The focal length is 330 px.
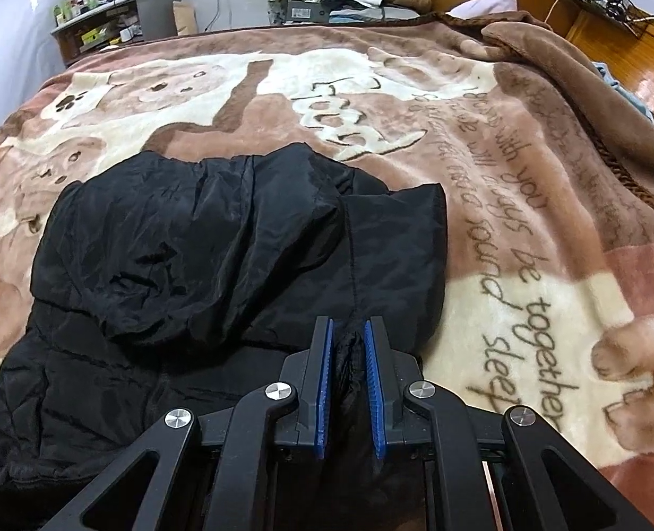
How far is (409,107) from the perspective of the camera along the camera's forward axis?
0.553 meters

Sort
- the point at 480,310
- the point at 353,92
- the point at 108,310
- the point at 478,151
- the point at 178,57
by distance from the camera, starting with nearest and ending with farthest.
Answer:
1. the point at 108,310
2. the point at 480,310
3. the point at 478,151
4. the point at 353,92
5. the point at 178,57

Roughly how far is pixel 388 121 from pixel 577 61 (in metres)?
0.409

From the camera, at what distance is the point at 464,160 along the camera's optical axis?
17.40 inches

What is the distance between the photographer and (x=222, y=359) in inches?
10.75

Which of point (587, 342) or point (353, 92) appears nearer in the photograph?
point (587, 342)

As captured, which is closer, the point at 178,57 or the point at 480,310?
the point at 480,310

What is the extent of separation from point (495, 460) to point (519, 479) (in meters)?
0.013

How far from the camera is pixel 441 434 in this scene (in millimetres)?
62

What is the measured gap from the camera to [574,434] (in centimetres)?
22.4

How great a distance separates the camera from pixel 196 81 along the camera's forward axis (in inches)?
26.22

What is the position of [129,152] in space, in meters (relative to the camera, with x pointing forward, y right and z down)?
(0.494, -0.364, -0.198)

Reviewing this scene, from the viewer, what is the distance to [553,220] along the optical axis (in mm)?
351

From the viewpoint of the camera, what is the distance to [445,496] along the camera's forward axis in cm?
4.7

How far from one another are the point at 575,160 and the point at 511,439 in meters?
0.505

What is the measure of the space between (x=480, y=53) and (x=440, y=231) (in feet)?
2.089

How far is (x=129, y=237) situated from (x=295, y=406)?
0.279 metres

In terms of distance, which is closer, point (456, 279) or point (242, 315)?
point (242, 315)

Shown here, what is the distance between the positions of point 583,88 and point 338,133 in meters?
0.451

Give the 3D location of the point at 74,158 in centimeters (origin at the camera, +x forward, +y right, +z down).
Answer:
(49.9, -52.6, -20.6)

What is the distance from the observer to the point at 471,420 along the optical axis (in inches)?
2.58

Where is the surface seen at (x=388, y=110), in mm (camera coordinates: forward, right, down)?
(545, 111, -283)

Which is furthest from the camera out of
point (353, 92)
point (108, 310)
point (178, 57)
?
point (178, 57)
